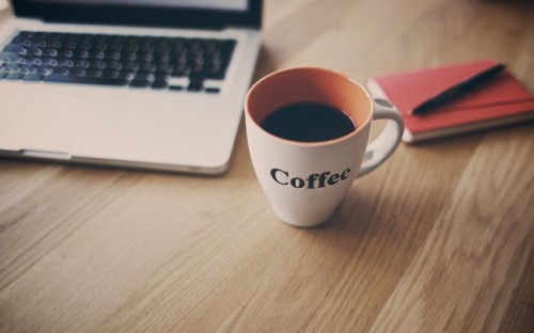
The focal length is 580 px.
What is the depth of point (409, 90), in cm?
57.0
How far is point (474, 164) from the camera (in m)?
0.525
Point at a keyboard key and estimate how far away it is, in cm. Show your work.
Pixel: (84, 80)
Edges: (44, 78), (127, 82)
Apparent size = √((127 - 44)² + (82 - 78)²) = 83 px
Real size ≈ 8.4 cm
Depth = focal length · real size / apparent size = 580 · 8.4 / 83 = 58.7 cm
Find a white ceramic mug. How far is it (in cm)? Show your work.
Pixel: (315, 162)
Edges: (280, 218), (347, 77)
Apparent size = √((347 - 280)² + (218 - 77)²) = 156 px
Real size ≈ 11.9 cm
Depth = focal length · real size / apparent size = 580 · 11.9 / 156 = 44.2 cm
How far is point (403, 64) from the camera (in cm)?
63.7
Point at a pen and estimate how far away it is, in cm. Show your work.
Pixel: (459, 89)
Edges: (410, 113), (505, 64)
Apparent size = √((505 - 410)² + (113 - 64)²) = 107 px
Real size ≈ 10.3 cm
Depth = focal length · real size / apparent size = 580 · 10.3 / 107 = 55.8 cm
